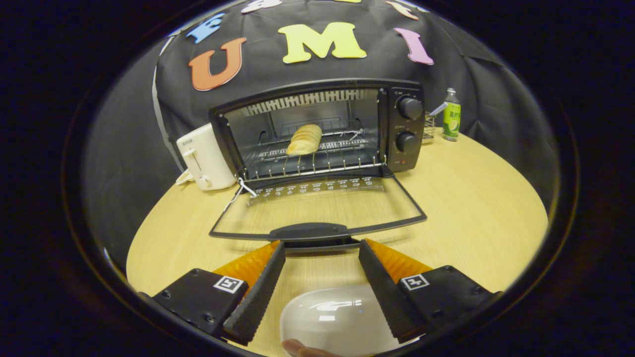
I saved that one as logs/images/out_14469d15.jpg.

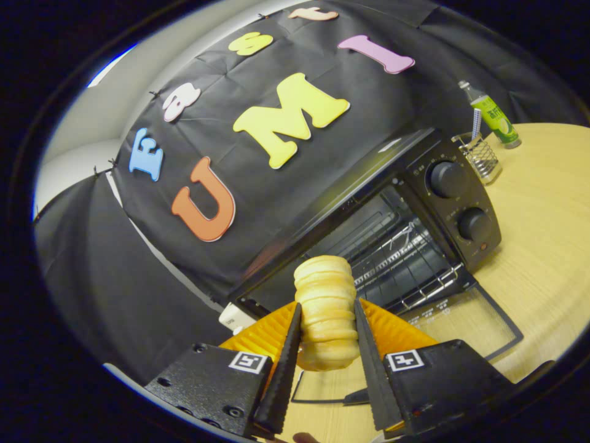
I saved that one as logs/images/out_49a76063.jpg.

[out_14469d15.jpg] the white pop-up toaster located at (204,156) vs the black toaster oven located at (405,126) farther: white pop-up toaster
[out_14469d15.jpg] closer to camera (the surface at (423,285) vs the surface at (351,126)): surface at (423,285)
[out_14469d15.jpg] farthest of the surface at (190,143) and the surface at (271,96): surface at (190,143)
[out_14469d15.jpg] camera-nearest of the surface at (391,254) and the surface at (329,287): surface at (391,254)
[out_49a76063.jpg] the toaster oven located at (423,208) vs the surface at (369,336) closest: surface at (369,336)
